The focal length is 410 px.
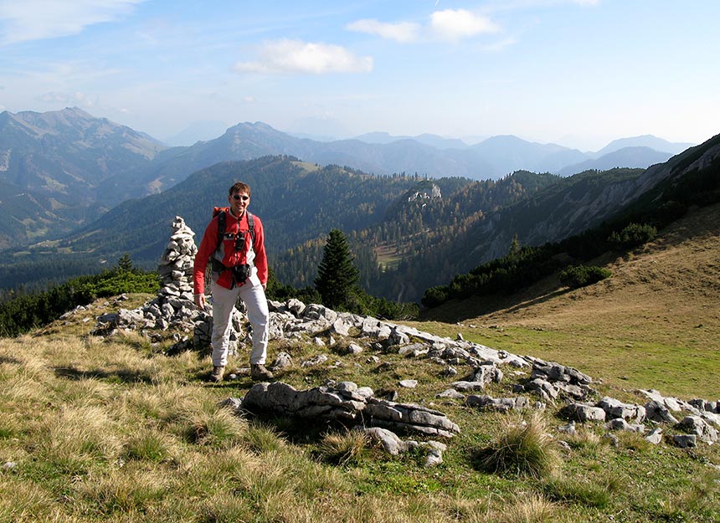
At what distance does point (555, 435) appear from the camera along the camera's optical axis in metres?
7.21

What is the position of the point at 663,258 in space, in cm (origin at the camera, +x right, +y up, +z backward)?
(2860, 32, -3844)

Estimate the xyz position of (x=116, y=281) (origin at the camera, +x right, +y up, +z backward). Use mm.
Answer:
(-19286, -1593, -32344)

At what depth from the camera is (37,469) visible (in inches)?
191

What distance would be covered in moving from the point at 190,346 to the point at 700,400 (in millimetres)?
15868

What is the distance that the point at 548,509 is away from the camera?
4.73m

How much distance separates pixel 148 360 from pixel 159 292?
11.9m

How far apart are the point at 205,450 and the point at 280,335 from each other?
25.1 ft

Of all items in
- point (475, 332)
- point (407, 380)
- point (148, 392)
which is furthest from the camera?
point (475, 332)

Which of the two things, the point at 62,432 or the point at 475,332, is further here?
the point at 475,332

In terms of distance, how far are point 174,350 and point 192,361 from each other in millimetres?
1694

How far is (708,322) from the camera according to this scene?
26969mm

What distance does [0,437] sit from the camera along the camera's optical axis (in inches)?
216

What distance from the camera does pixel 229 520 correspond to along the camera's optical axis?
4.25 m

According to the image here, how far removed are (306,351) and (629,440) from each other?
797cm

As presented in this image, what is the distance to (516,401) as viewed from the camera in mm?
8656

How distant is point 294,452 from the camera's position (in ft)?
20.0

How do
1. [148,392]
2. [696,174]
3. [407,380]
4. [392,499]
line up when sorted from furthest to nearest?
[696,174]
[407,380]
[148,392]
[392,499]

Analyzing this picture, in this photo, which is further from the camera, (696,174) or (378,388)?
(696,174)

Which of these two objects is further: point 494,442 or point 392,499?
point 494,442

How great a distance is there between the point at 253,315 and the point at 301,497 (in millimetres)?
5418

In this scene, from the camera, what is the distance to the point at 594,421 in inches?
327

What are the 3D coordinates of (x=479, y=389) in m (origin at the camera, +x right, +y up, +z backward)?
(2.74, -2.95, -9.38)
